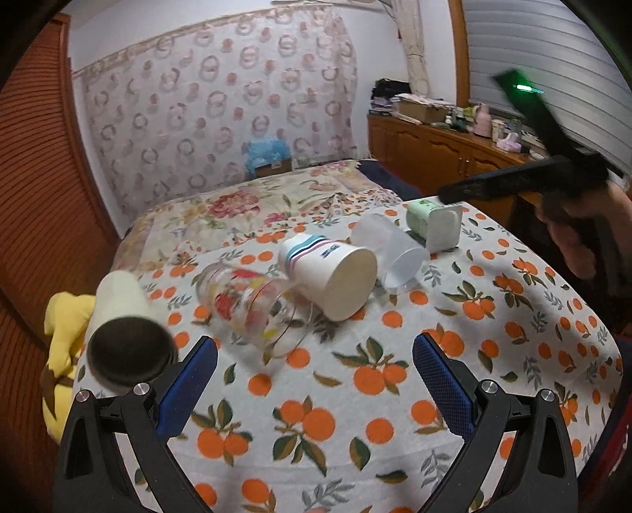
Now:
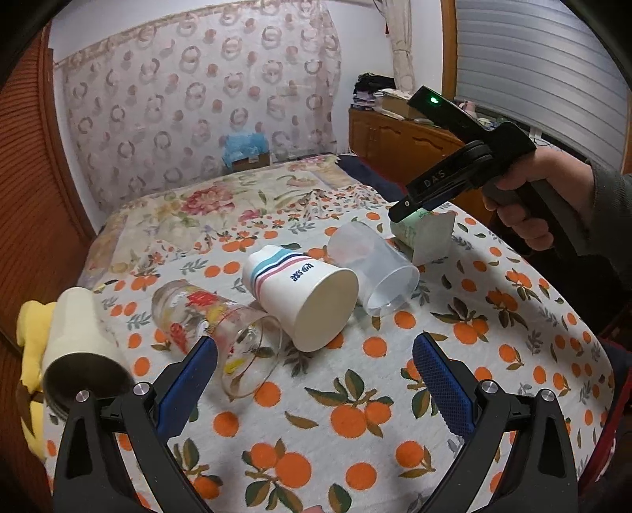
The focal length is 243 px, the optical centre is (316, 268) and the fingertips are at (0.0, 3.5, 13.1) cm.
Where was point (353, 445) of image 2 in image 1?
[373, 401]
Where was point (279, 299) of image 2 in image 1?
[310, 273]
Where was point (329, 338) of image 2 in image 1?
[352, 311]
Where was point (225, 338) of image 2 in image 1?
[261, 312]
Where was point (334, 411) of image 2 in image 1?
[356, 371]
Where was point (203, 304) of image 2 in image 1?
[247, 276]
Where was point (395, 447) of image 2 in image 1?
[410, 405]
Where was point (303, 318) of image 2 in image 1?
[332, 287]
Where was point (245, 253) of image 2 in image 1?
[278, 244]
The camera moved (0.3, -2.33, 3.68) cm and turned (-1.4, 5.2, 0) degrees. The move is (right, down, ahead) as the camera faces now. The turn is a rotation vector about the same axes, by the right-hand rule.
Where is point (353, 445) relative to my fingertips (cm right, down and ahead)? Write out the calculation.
Match in image 1: (373, 401)
Lens distortion: too large to triangulate
Depth ≈ 13.6 cm
Right of the camera ≈ 2.6 cm
Down from the camera ≈ 12.4 cm
From the fingertips = (right, down, depth) - fingertips = (2.6, 12.4, 13.6) - (0.0, 3.5, 13.1) = (2.6, 8.9, 0.5) cm
Would closing now pinch that exact spot? no
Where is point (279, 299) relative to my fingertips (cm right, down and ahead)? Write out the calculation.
Match in image 1: (310, 273)
Lens distortion: small
With the camera's turn undone = (310, 273) rotated by (1.4, -5.2, 0) degrees = (288, 267)
Shift in y = 267 - 299 = -32 px
Pixels from centre = 267 - 268 = -1 px
Depth = (focal length * move down - pixels from centre * move ahead) / shift = (243 * (-2.33) - (-1) * 3.68) / (-32) = (-566.19 - (-3.68)) / (-32) = -562.51 / (-32) = 17.6 cm
Right of the camera = (x - centre x) * depth / focal length = (279 - 316) * 17.6 / 243 = -2.7 cm
Down from the camera = (y - centre y) * depth / focal length = (299 - 268) * 17.6 / 243 = 2.2 cm
From the fingertips = (right, down, depth) - fingertips = (-2.7, 2.2, 17.6) - (0.0, 3.5, 13.1) = (-2.7, -1.3, 4.5) cm
Would closing now pinch that exact spot? no
